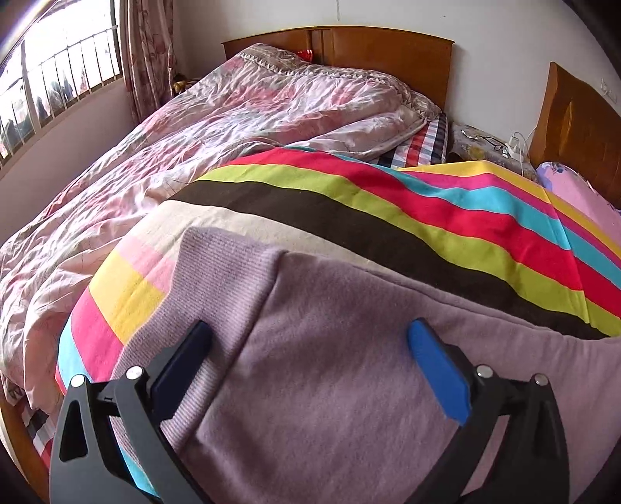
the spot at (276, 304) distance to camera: 11 centimetres.
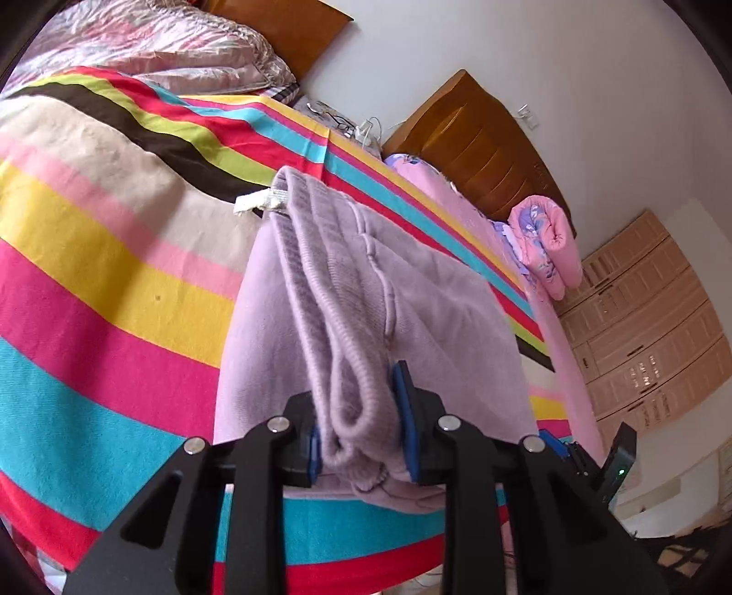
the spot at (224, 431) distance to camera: 11 centimetres.
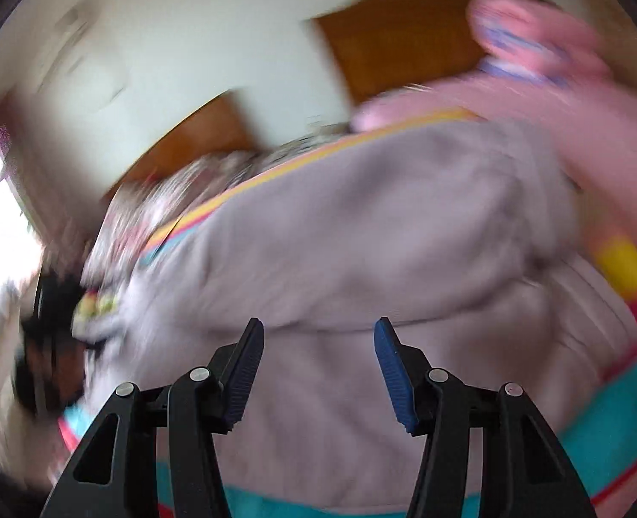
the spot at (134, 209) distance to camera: 147 centimetres.
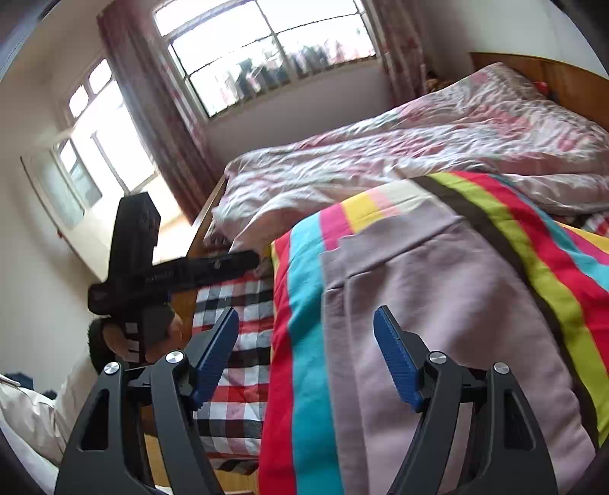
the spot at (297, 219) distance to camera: 61 centimetres.
